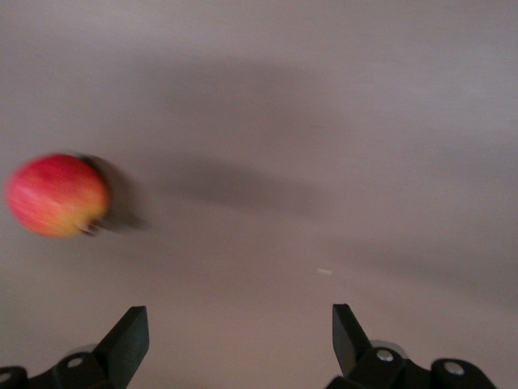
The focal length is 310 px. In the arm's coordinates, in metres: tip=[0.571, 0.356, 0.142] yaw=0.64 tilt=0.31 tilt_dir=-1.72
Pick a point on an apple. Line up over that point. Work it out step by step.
Apple: pixel (57, 195)
Spot straight below the gripper: (281, 211)
Offset right in the picture ~ -0.184 m
Offset up in the picture ~ 0.025 m
Picture right, in the arm's axes = (cos(yaw), sin(yaw)) = (cos(0.64), sin(0.64)) = (0.802, 0.597)
Picture up, in the arm's axes = (-sin(yaw), cos(yaw)) = (-0.597, 0.802)
Move = offset right * picture right + offset up * picture up = -0.184 * (0.802, 0.597) + 0.025 * (-0.597, 0.802) = (-0.162, -0.090) m
Target = tip + move = (0.571, 0.356) + (-0.162, -0.090) = (0.409, 0.266) m
Distance to move = sqrt((-0.162)**2 + (-0.090)**2) = 0.185 m
Lined up before moving (within 0.02 m)? 0.185 >= 0.02, so no
